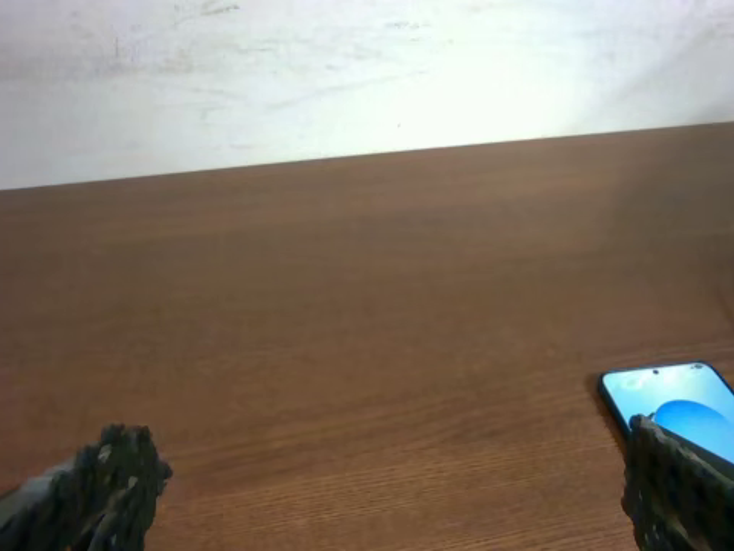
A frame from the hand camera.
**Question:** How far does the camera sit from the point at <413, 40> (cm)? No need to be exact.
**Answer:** 55 cm.

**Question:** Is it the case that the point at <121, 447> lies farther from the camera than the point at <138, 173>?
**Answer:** No.

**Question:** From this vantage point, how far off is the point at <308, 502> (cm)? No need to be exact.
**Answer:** 26 cm.

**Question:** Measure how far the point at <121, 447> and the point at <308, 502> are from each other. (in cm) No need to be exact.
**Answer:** 19 cm.

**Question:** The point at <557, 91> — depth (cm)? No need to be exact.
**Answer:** 60 cm.

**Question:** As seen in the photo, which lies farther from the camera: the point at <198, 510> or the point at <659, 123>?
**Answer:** The point at <659, 123>.

